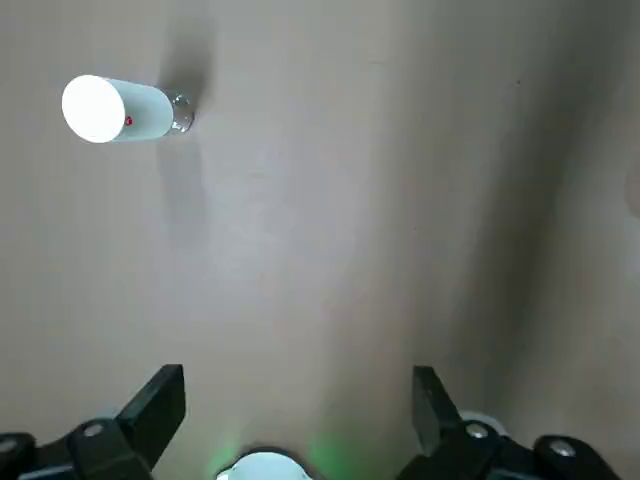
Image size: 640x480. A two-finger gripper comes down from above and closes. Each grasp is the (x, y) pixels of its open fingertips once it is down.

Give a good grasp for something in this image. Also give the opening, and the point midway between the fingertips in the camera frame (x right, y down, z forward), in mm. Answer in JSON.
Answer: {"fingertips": [[108, 67], [116, 151]], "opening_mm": 78, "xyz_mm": [-207, -133, 380]}

